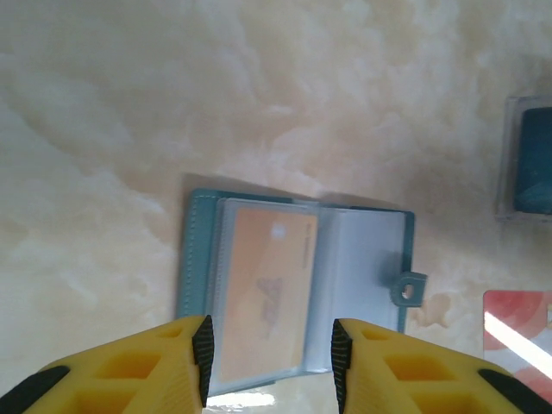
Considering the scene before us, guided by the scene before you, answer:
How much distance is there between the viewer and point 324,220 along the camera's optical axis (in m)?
0.20

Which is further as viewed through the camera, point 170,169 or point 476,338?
point 476,338

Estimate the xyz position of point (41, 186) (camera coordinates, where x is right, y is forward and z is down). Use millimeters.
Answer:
(-93, 137, -9)

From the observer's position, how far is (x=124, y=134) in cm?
15.0

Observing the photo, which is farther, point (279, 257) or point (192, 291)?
point (279, 257)

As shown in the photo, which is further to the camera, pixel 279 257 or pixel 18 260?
pixel 279 257

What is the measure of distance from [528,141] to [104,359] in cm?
33.8

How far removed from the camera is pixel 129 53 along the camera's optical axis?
0.15 m

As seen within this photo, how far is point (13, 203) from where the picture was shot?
132 millimetres

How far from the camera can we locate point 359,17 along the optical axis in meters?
0.21

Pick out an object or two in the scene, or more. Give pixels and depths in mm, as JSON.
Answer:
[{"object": "thin tan rectangular card", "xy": [263, 293], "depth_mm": 177}]

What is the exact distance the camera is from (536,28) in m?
0.30

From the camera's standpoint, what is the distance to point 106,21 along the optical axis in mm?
144

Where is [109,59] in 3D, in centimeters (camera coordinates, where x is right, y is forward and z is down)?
(-7.0, 14.5, -6.5)

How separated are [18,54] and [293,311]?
0.558ft

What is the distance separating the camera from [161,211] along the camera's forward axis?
160mm

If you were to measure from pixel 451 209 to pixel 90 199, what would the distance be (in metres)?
0.25
